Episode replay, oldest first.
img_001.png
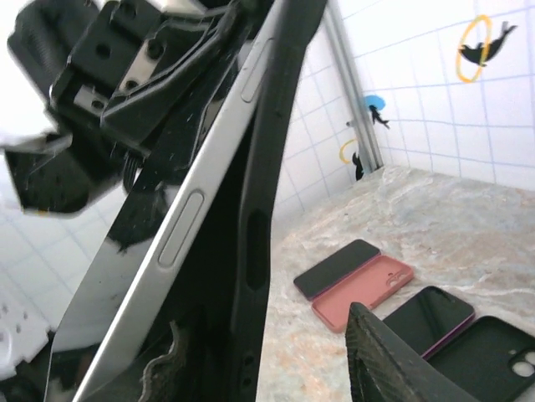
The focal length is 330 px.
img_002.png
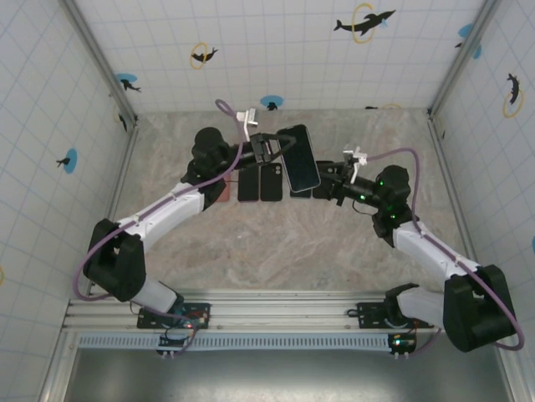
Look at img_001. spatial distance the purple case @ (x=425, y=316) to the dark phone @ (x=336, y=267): 175mm.
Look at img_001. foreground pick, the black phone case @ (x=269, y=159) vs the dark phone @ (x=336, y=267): The black phone case.
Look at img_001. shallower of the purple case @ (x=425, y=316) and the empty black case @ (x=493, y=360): The empty black case.
